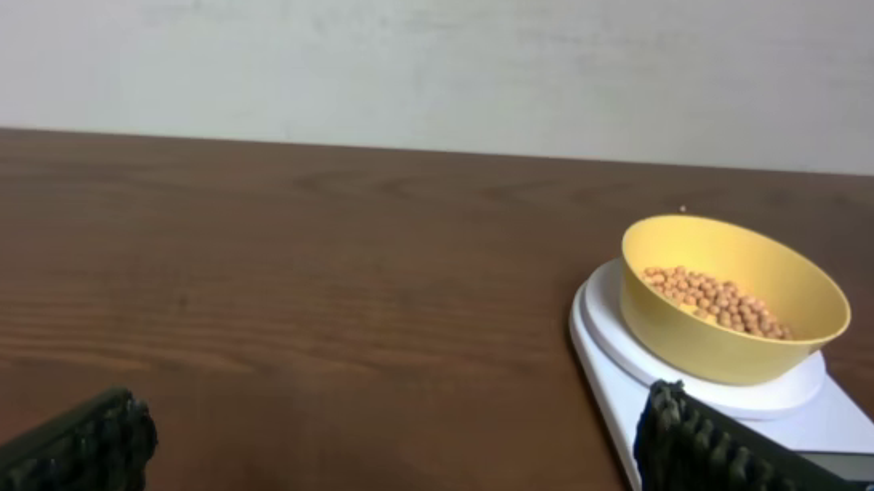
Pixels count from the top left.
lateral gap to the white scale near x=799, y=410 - right by 22.4 centimeters
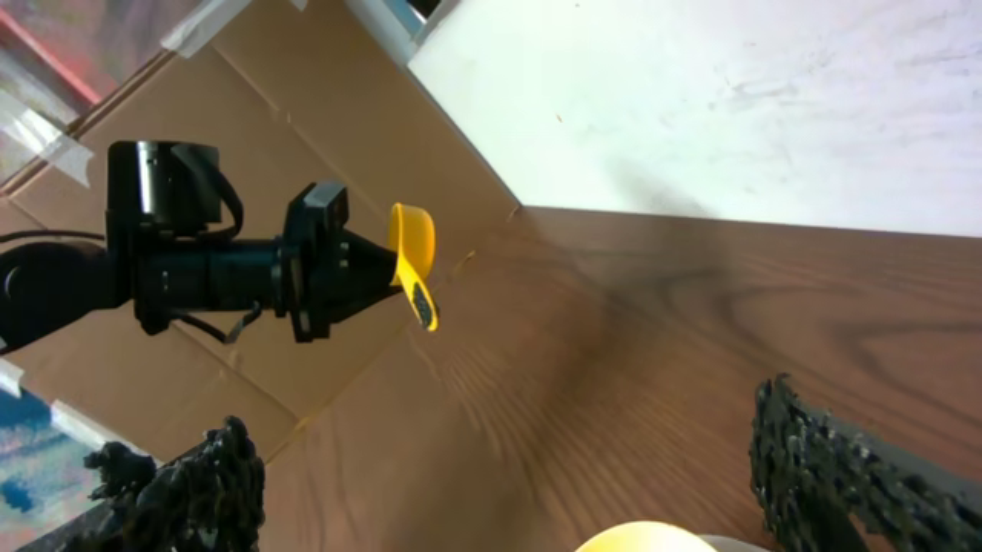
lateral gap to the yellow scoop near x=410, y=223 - left by 5.8 centimeters
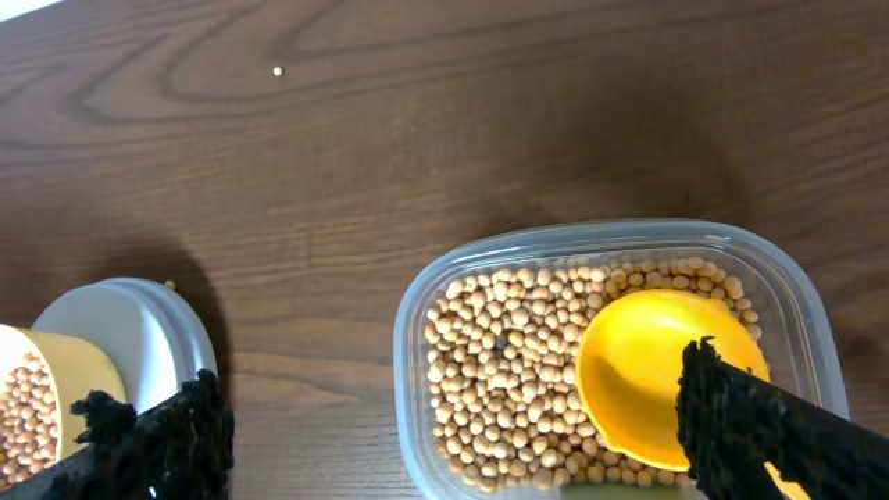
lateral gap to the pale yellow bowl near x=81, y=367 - left by 19.7 centimeters
